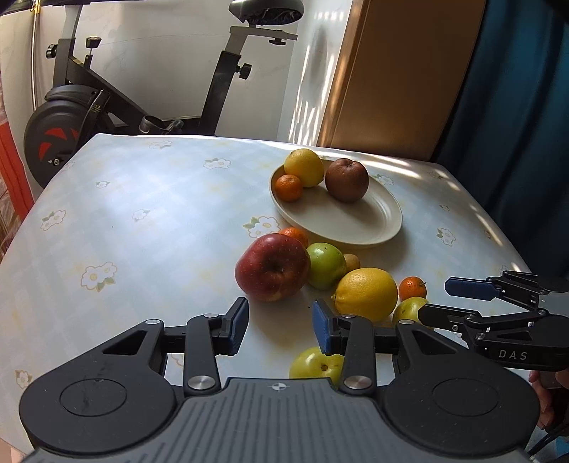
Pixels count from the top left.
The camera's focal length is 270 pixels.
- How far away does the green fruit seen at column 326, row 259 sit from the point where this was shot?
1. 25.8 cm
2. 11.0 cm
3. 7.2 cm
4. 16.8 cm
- 1
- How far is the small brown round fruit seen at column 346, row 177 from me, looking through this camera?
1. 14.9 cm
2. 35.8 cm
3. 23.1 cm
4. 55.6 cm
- 2
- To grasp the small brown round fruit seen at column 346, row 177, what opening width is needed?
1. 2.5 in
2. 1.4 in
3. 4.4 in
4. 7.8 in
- 1
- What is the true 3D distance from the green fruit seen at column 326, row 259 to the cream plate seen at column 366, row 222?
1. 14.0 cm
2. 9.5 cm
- 1
